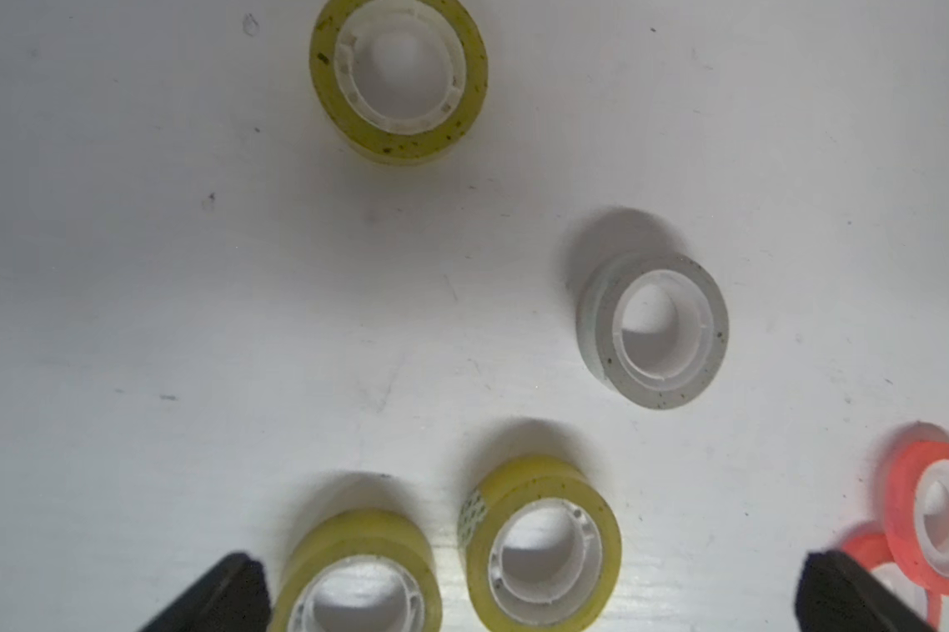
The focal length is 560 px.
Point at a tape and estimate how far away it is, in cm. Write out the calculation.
Position in the image: (538, 591)
Endpoints: (466, 565), (619, 535)
Span in pixels = sqrt((619 - 466)**2 + (565 - 535)**2) = 156 px
Real span ~ 4.7 cm
Distance = focal length * real span / span in pixels = 560 * 4.7 / 156 = 16.9 cm
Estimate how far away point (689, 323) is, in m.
0.187
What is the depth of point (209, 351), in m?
0.158
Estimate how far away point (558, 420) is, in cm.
18.5
